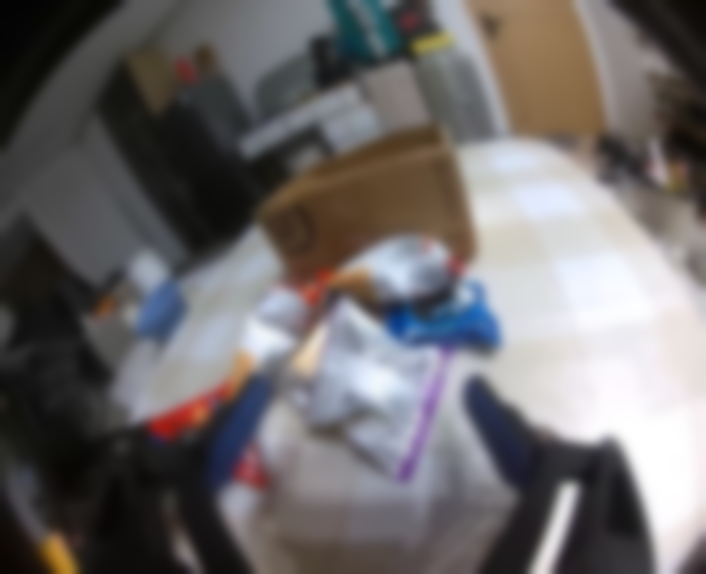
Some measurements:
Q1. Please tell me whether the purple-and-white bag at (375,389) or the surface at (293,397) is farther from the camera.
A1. The surface at (293,397).

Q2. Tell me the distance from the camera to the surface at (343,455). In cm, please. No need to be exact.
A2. Approximately 16 cm.

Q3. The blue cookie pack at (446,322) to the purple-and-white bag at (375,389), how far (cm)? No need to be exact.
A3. Approximately 6 cm.

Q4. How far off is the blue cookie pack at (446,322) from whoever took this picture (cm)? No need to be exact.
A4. Approximately 16 cm.

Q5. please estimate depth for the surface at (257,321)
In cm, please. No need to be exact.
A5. Approximately 17 cm.

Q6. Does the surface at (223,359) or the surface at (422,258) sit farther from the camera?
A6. The surface at (223,359).

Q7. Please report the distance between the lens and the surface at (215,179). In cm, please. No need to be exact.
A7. Approximately 179 cm.

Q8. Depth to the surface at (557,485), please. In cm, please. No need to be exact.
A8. Approximately 4 cm.

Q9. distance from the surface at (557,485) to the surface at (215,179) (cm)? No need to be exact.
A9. Approximately 241 cm.

